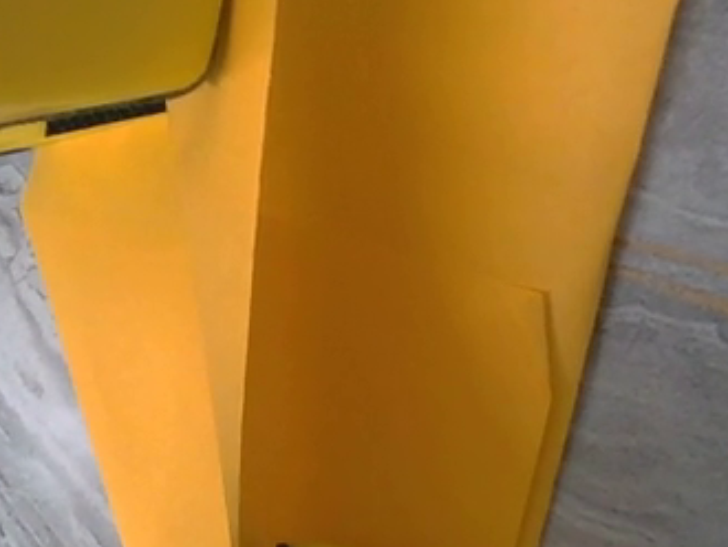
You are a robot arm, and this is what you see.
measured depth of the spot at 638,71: 86 millimetres
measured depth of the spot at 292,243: 102 millimetres
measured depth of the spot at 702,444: 81 millimetres
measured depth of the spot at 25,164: 137 millimetres
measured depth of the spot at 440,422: 94 millimetres
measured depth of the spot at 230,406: 103 millimetres
